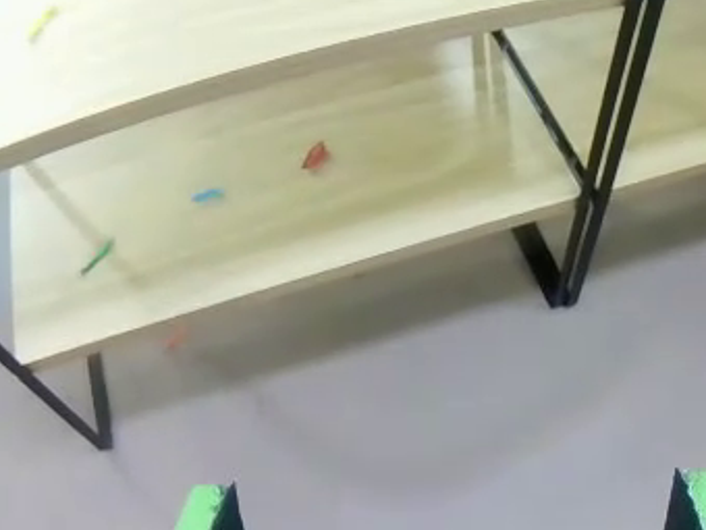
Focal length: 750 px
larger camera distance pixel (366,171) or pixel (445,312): pixel (445,312)
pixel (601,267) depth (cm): 64.1
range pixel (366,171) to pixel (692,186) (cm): 35.4
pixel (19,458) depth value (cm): 60.3
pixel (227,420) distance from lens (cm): 60.3
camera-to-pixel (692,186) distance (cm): 67.4
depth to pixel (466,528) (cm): 54.1
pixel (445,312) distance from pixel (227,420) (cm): 20.3
